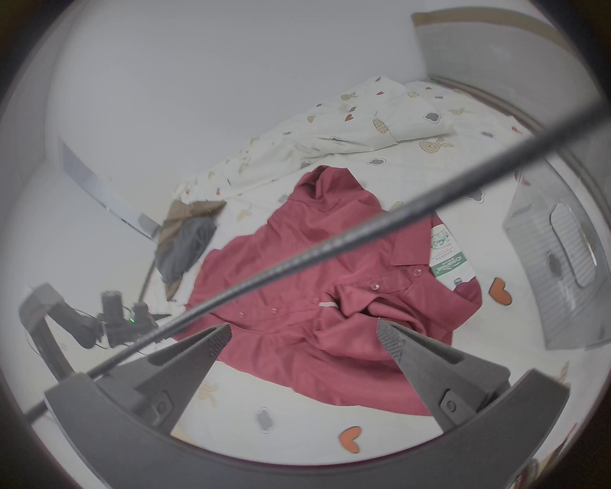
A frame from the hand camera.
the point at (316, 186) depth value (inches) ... 14.5
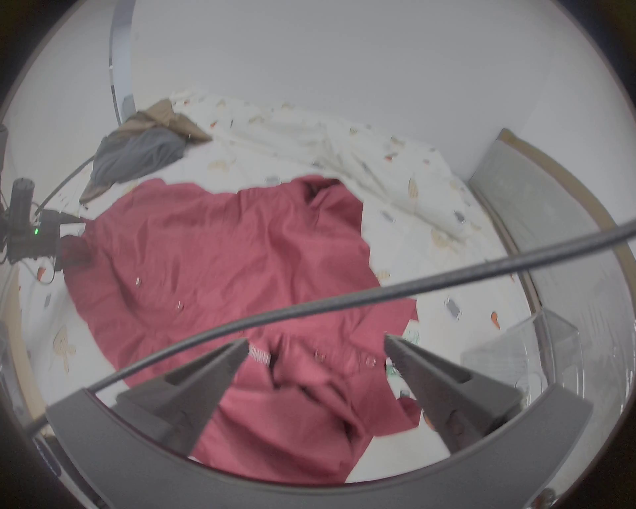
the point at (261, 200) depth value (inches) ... 11.5
